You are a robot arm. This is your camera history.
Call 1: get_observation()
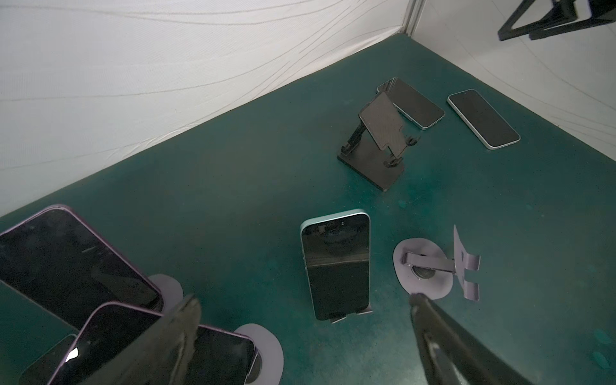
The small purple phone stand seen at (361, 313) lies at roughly 27 cm from the camera.
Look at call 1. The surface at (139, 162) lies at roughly 45 cm from the camera.
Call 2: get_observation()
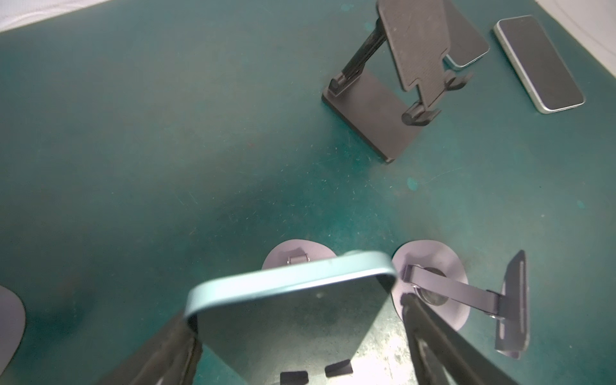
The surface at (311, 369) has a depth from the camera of 14 cm.
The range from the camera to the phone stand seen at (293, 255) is 21 cm.
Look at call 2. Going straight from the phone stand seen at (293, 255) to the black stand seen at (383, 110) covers 19 cm.
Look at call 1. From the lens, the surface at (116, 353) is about 17 cm away.
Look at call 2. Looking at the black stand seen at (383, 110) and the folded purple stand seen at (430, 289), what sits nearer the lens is the folded purple stand.
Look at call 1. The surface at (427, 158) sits 42 cm from the camera.
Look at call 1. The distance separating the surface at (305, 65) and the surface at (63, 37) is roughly 43 cm.
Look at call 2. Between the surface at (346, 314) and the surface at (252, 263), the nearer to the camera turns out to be the surface at (346, 314).
